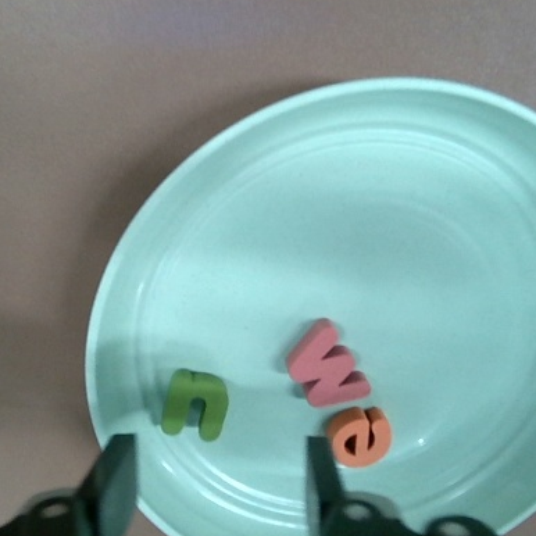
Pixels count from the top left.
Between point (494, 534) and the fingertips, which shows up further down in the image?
Point (494, 534).

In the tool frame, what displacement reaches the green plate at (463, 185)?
83 mm right / 86 mm up / 34 mm forward.

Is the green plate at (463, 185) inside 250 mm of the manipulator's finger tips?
Yep.

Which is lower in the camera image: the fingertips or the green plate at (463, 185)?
The fingertips.

